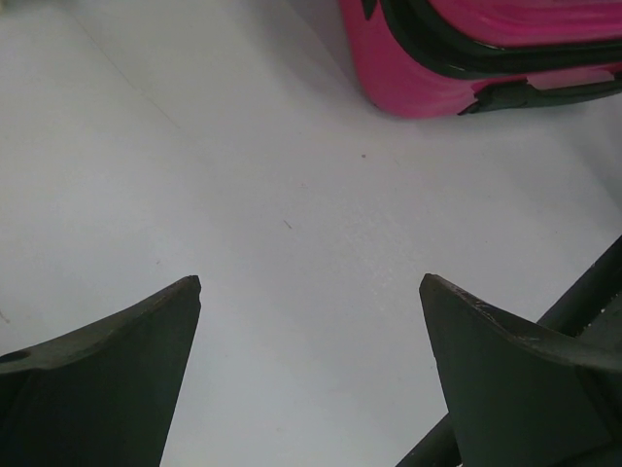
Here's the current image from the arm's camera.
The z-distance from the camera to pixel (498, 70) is 11 in.
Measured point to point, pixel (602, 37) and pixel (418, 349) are 12 in apart.
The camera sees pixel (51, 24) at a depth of 13 in.
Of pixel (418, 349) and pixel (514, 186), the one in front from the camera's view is pixel (418, 349).
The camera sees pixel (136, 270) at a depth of 12 in.
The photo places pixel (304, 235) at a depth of 14 in.
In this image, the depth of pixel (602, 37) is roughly 12 in.
